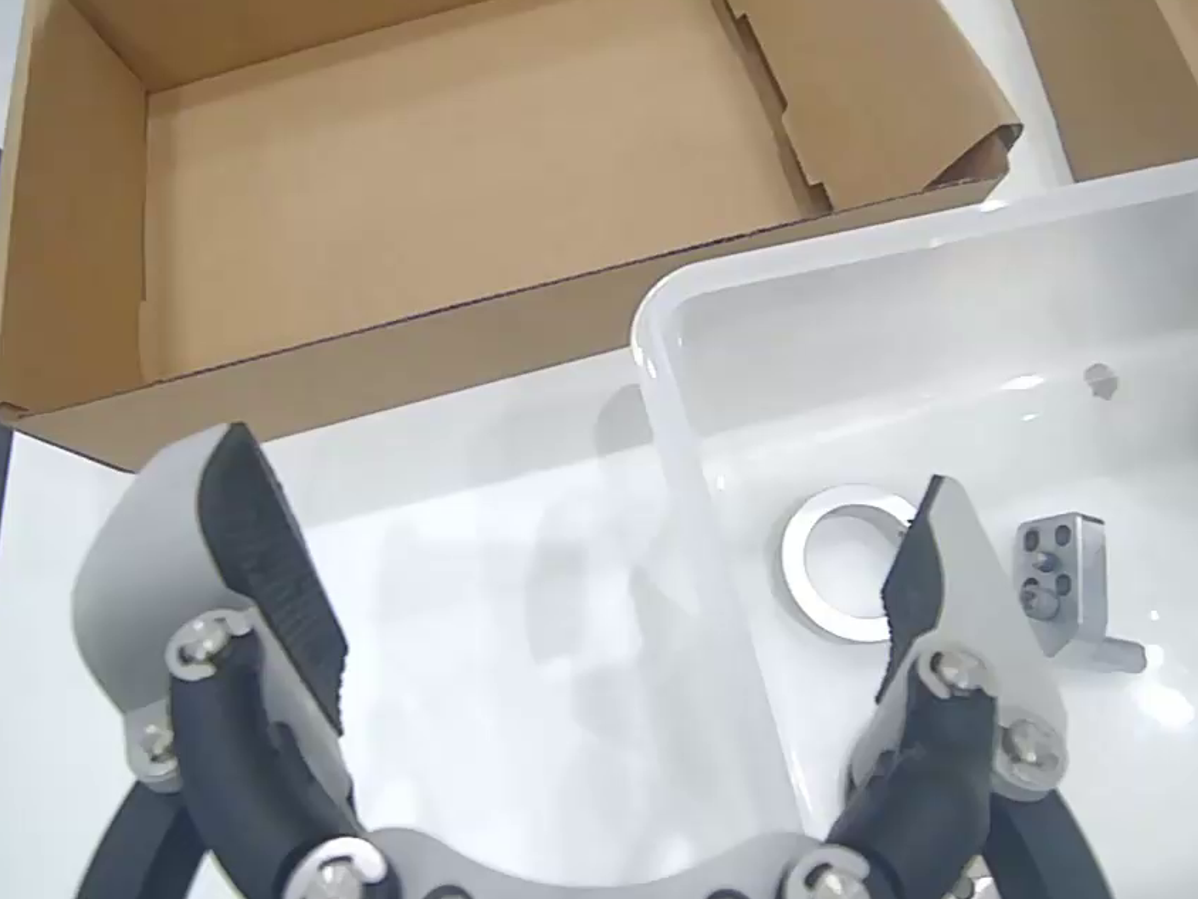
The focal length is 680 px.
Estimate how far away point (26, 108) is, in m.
0.248
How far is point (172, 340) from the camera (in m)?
0.284
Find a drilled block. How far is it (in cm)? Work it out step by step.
Pixel: (1058, 570)
Opposite edges: (1047, 517), (1096, 670)
Size in pixels = √((1096 − 1047)² + (670 − 517)²) = 161 px
Actual size ≈ 4.9 cm
Distance = focal length × actual size ÷ size in pixels = 680 × 4.9 ÷ 161 = 20.7 cm
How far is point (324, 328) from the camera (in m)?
0.278
